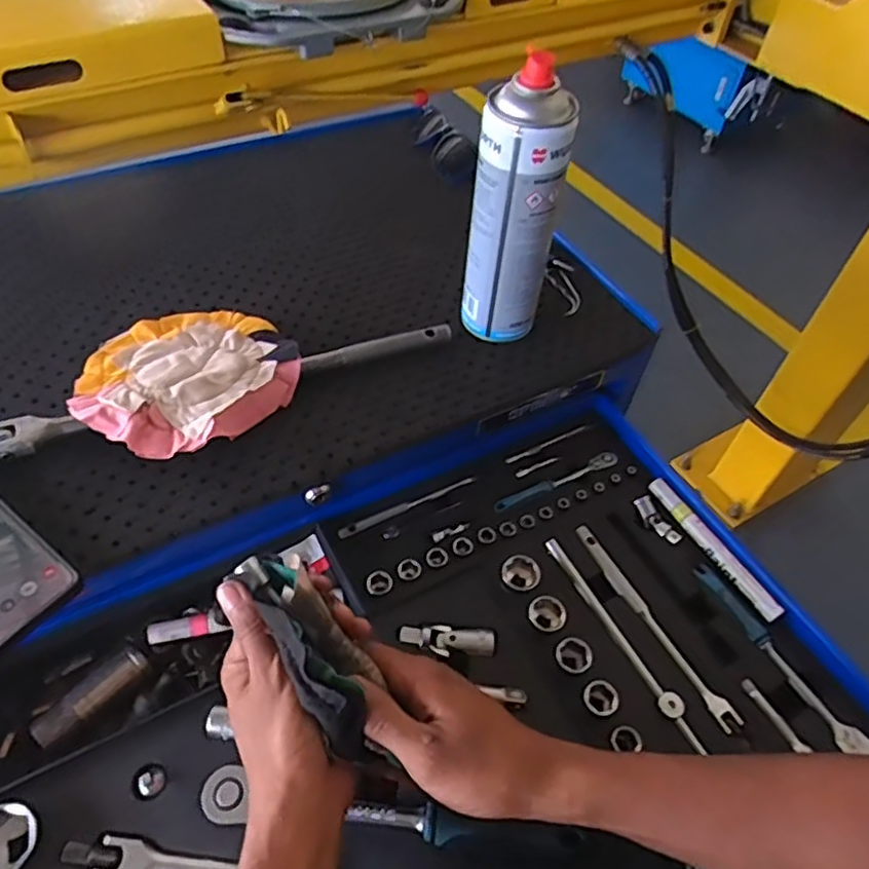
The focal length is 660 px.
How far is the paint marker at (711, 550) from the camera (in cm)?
53.9
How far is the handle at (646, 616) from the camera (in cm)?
51.1
